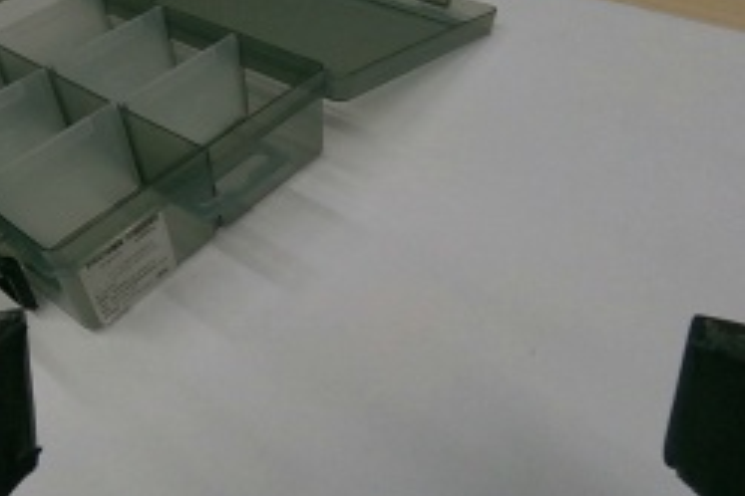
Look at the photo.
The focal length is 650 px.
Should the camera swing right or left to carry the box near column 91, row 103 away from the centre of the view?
right
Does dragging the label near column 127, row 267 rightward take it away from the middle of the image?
no
